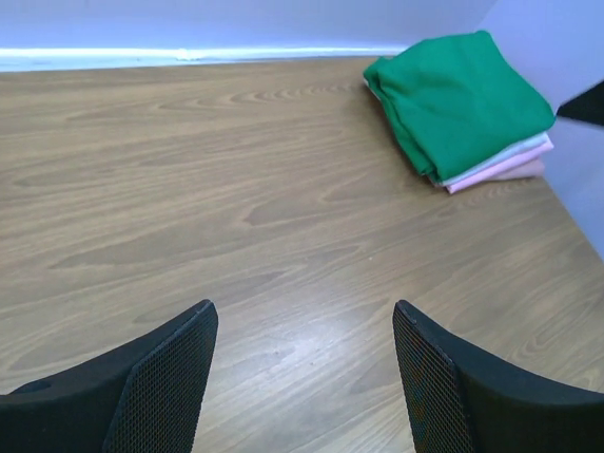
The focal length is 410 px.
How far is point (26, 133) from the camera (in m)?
0.411
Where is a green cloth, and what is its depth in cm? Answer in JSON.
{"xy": [459, 105], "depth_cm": 57.4}
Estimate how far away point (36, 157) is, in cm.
40.4
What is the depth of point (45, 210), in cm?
38.5
